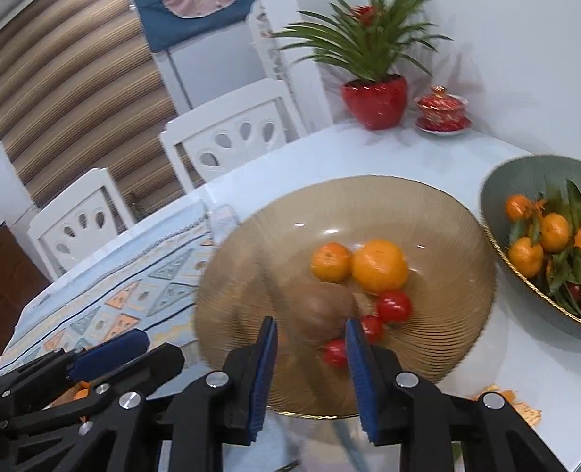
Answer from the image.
how far away is the spot at (113, 59) from the camera in this shot
Give it in m. Use a full sentence.

The spot at (113, 59) is at a depth of 1.287 meters.

the depth at the spot at (499, 443) (m)? Use a full sentence.

The spot at (499, 443) has a depth from the camera of 0.043 meters.

Work out how far the spot at (499, 443) is from the spot at (246, 99). Give it in m. Use a full sentence.

The Euclidean distance from the spot at (499, 443) to the spot at (246, 99) measures 0.804 meters.

Can you tell how far the spot at (246, 99) is from the camera (m)? Use a full sentence.

As far as I can tell, the spot at (246, 99) is 0.712 meters from the camera.

hey which is further back, the spot at (133, 371) or the spot at (370, 394)
Use a full sentence.

As for the spot at (133, 371) and the spot at (370, 394), the farther away is the spot at (133, 371).

Pick the nearer of the spot at (221, 78) and the spot at (262, 272). Use a full sentence.

Looking at the spot at (221, 78) and the spot at (262, 272), the camera sits closer to the spot at (262, 272).

